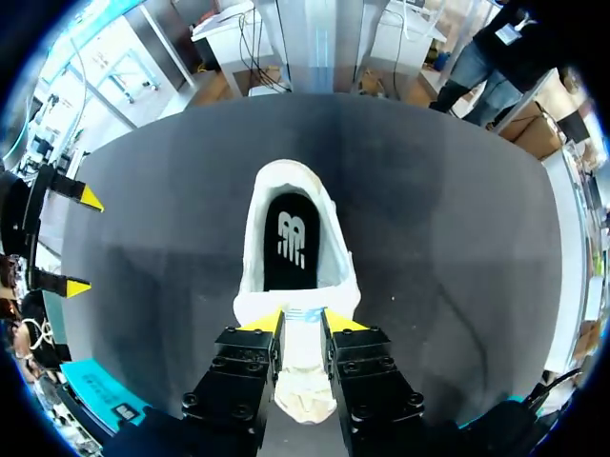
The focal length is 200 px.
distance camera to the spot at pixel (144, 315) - 249 millimetres
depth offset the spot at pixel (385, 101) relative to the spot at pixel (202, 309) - 47 millimetres
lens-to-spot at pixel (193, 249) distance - 264 millimetres
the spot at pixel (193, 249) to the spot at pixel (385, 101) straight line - 414 millimetres
